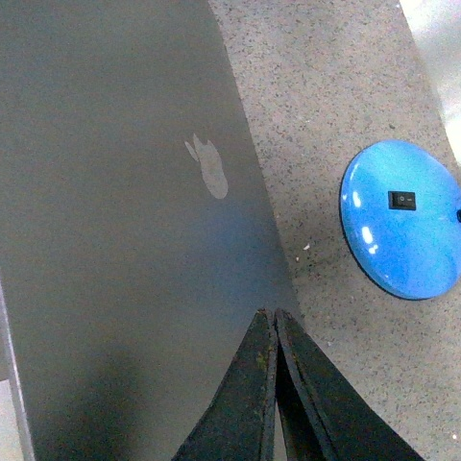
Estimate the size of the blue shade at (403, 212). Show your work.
Actual size ~ 14.0 cm
Edge pixels: (391, 140), (419, 299)
Size in the image = sqrt((419 - 391)**2 + (299 - 140)**2) = 161 px
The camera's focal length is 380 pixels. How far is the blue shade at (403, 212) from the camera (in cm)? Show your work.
Distance = focal length * actual size / size in the image = 380 * 14.0 / 161 = 33.0 cm
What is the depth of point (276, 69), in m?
0.320
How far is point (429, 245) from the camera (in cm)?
31.2
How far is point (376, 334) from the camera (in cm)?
29.8
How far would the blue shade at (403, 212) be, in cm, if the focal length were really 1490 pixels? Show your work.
Distance = focal length * actual size / size in the image = 1490 * 14.0 / 161 = 129.6 cm
